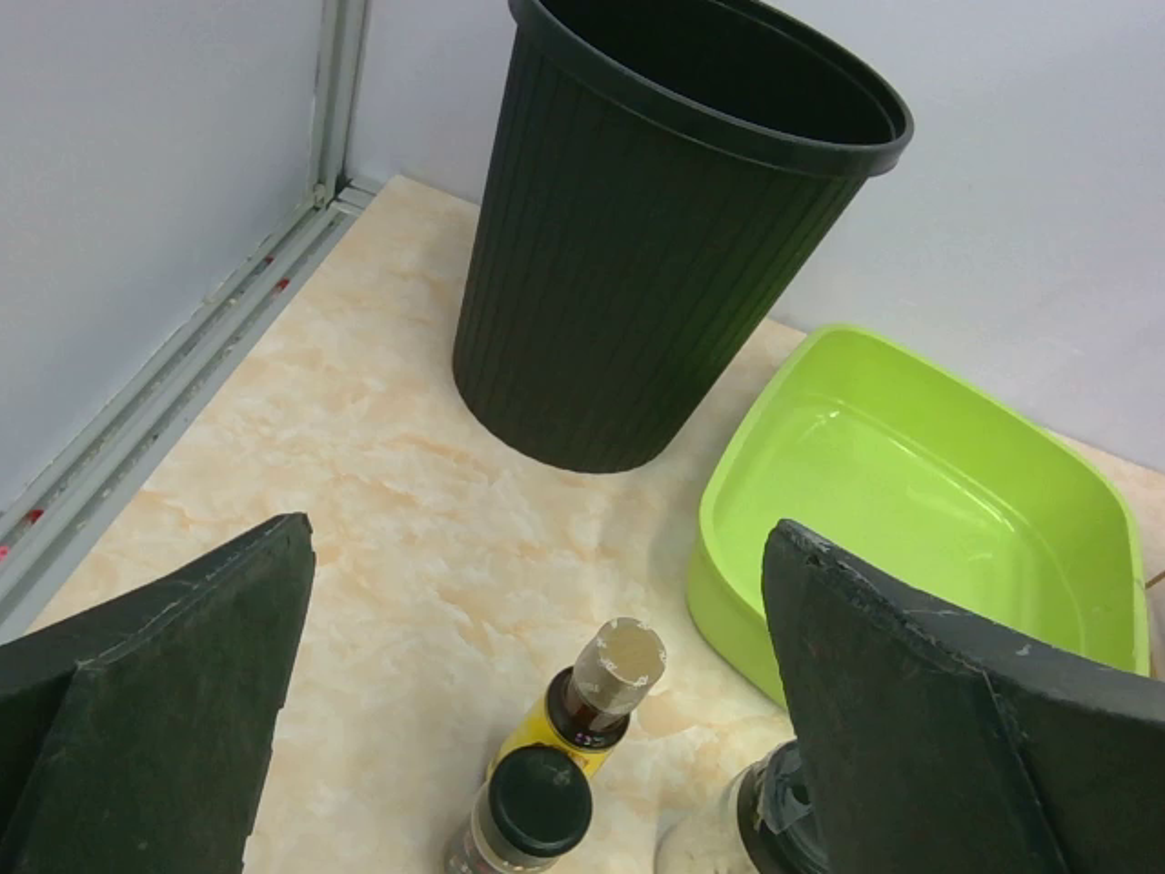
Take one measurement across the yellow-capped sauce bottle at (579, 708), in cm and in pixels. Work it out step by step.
Physical size ~ 3.4 cm
Opposite edges: (550, 685), (619, 739)
Size in pixels = sqrt((619 - 550)**2 + (739 - 685)**2) = 88 px
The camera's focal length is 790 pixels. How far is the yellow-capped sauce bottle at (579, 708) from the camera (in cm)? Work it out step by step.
Depth = focal length * physical size / size in pixels = 790 * 3.4 / 88 = 30.5 cm
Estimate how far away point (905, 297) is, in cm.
74.4
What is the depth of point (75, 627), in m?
0.092
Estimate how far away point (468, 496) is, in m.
0.518
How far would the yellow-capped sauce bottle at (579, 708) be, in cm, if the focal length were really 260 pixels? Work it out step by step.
Depth = focal length * physical size / size in pixels = 260 * 3.4 / 88 = 10.0 cm
